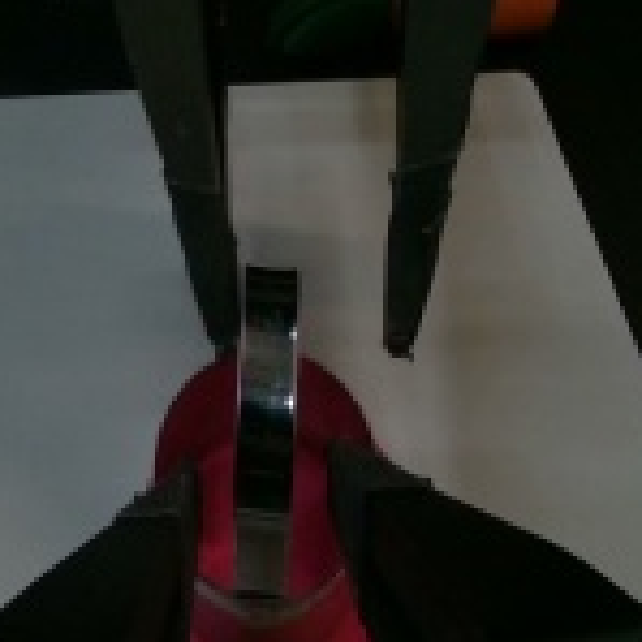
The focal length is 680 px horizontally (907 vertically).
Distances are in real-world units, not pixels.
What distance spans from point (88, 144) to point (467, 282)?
163 millimetres

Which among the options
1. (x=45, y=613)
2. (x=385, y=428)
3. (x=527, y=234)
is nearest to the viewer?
(x=45, y=613)

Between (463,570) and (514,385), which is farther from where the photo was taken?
(514,385)

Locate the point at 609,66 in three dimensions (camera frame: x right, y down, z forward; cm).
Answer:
(13.4, -8.9, 33.5)

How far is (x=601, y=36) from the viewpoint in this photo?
0.347 meters

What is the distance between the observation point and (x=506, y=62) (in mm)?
332

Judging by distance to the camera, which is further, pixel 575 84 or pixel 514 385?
pixel 575 84

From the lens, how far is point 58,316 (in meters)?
0.236

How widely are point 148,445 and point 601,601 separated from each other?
0.515 feet

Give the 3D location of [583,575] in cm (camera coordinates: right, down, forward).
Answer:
(3.4, 2.5, 8.9)

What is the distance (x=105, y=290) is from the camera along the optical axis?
0.801 ft

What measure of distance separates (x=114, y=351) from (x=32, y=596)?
5.97 inches

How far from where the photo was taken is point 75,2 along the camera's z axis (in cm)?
34.5

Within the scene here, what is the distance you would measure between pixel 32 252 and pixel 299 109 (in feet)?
0.408

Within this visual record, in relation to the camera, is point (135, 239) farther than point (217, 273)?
Yes

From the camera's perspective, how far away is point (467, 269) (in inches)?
10.26

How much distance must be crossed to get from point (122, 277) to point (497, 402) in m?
0.138

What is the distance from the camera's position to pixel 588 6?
362mm

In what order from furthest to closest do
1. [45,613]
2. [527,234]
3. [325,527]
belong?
[527,234]
[325,527]
[45,613]

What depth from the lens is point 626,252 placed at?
271 millimetres

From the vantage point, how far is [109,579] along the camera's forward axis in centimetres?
8.9

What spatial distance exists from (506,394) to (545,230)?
6.6 centimetres

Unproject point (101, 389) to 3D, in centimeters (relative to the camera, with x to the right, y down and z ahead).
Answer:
(-7.5, 1.7, 22.2)
